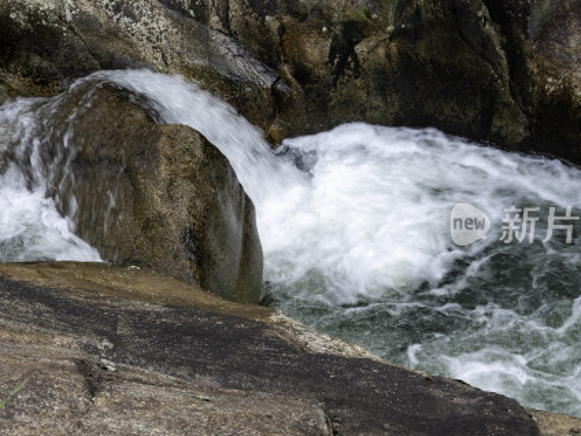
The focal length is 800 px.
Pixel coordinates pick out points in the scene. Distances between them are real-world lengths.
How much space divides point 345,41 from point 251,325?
4.05m

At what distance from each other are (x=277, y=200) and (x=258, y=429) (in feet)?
14.4

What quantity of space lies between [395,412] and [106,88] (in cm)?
375

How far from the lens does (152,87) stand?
6.36 metres

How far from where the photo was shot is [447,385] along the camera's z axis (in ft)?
9.32

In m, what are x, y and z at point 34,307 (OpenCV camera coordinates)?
(-0.99, 0.35, 3.01)

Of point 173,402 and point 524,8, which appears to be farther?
point 524,8

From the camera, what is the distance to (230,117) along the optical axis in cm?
673

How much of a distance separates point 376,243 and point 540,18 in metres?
2.21

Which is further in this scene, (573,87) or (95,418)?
(573,87)

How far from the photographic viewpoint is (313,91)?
700cm

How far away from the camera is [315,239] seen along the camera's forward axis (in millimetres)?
6085

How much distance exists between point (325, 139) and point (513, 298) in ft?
7.39

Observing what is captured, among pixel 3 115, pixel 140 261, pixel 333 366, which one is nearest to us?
pixel 333 366

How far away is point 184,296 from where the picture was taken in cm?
387

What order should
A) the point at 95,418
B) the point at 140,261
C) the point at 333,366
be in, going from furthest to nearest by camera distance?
the point at 140,261 → the point at 333,366 → the point at 95,418

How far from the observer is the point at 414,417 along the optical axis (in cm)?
254

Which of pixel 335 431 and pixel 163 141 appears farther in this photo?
pixel 163 141

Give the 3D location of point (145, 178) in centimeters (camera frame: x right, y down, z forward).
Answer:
(-87, -24, 476)

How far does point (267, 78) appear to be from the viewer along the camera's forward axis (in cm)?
687

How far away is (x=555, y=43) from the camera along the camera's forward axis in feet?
21.3

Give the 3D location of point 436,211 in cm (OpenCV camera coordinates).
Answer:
(114, -5, 646)

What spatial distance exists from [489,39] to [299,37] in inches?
60.1
